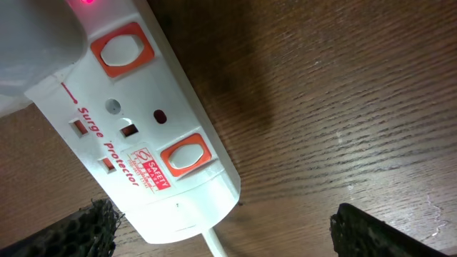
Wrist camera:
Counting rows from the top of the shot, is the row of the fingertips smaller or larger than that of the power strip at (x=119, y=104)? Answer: The row number is larger for the fingertips.
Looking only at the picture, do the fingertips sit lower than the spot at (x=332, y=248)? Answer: No.
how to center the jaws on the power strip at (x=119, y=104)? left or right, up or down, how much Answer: Move the gripper 4.8 cm to the left and 3.8 cm up.
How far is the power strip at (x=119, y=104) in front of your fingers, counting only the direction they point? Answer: 2.6 cm more.
